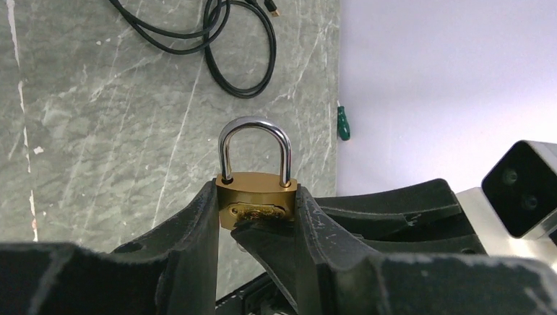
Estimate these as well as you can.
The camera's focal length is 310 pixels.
[INFO] pixel 311,283 range from camera (millimeters): 83
[INFO] pixel 222,264 range from camera (millimeters): 484
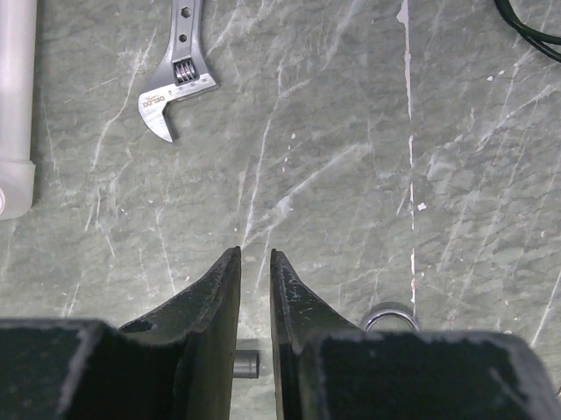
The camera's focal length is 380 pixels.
[INFO] pixel 6,124 range from camera (millimeters): 297
[INFO] pixel 17,59 range from camera (millimeters): 295
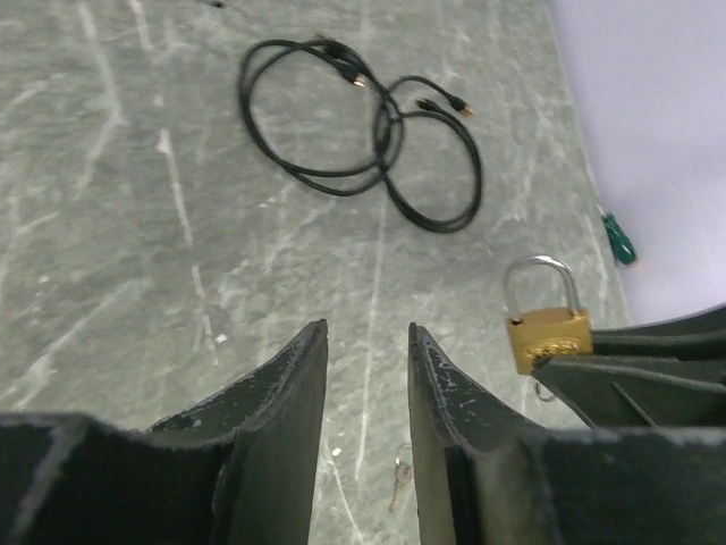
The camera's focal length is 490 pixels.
[INFO] pixel 10,388 range from camera (millimeters): 325
[INFO] pixel 346,227 range from camera (millimeters): 481
